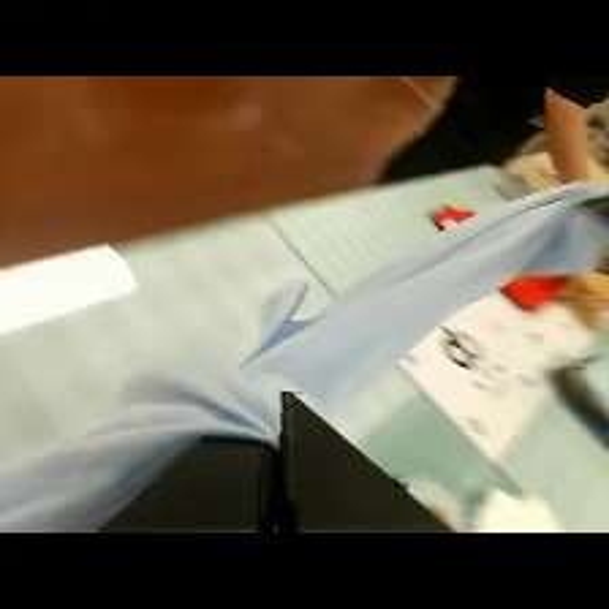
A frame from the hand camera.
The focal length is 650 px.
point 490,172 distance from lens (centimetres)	184
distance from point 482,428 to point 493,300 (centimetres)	40
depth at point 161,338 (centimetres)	78
